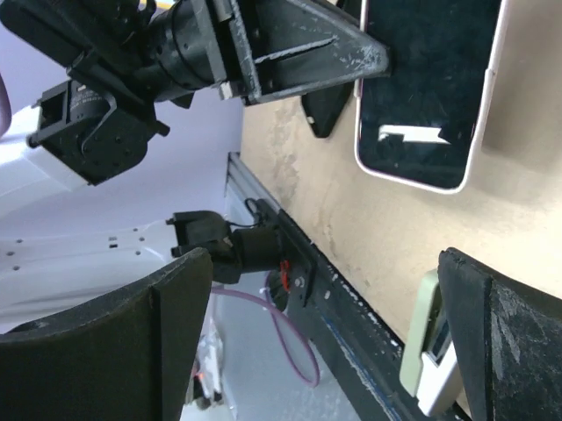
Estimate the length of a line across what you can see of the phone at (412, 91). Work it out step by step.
Physical span ≈ 7.4 cm
Edges: (357, 87), (490, 98)
Apparent span = sqrt((490 - 357)^2 + (98 - 87)^2) = 133 px
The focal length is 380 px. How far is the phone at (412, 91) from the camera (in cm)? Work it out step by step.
Depth = focal length * physical span / apparent span = 380 * 7.4 / 133 = 21.1 cm
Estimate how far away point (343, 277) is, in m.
0.423
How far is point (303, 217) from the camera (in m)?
0.497
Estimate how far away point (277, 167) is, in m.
0.562
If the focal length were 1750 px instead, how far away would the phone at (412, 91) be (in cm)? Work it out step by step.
Depth = focal length * physical span / apparent span = 1750 * 7.4 / 133 = 97.4 cm
